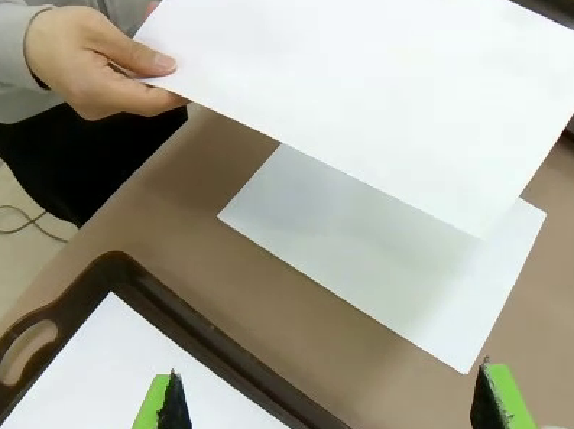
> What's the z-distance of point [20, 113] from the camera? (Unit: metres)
0.577
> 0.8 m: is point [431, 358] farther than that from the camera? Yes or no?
No
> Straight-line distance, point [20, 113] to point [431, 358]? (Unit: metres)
0.545
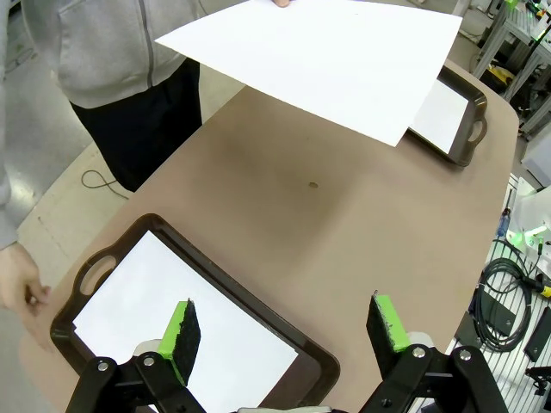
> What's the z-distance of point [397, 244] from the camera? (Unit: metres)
0.512
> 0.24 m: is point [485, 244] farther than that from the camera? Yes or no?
Yes
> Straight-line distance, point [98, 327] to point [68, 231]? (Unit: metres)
1.316
